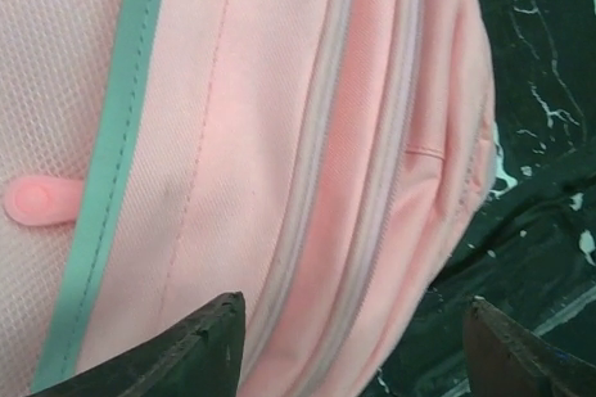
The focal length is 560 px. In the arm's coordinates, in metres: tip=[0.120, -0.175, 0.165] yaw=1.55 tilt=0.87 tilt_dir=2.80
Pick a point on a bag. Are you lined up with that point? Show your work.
Bag: pixel (198, 94)
Where the gripper would land if it went straight down: (315, 289)
Offset right in the image ≈ -0.036 m
Offset up in the image ≈ 0.058 m
Image right, in the arm's axes = (cos(yaw), sin(yaw)) = (cos(1.55), sin(1.55)) = (0.021, 1.000)
Image up, in the arm's axes = (-sin(yaw), cos(yaw)) = (-1.000, 0.021)
Move = offset right · image right + offset up · image up = -0.036 · (0.021, 1.000) + 0.058 · (-1.000, 0.021) = (-0.059, -0.035) m
Target = tip + move = (0.120, -0.175) + (-0.059, -0.035) = (0.061, -0.210) m
Length of the move = √((-0.059)² + (-0.035)²) = 0.069 m
Lined up (within 0.02 m)? 0.069 ≥ 0.02, so no
